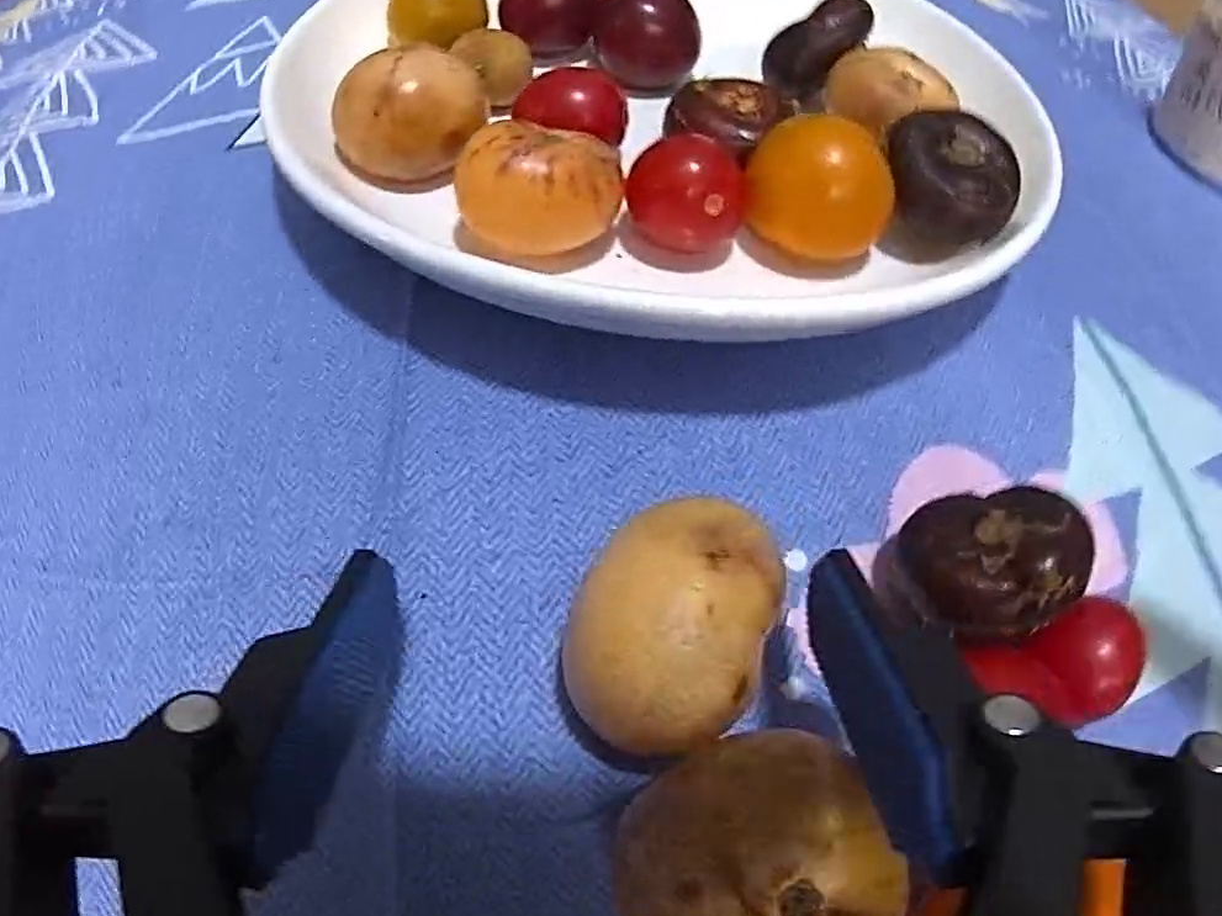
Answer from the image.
Edge to edge, the red tomato @ (x=682, y=188) spans 3 cm.
Seen from the camera, of the red tomato @ (x=682, y=188) and the tan brown fruit @ (x=757, y=873) the further one is the red tomato.
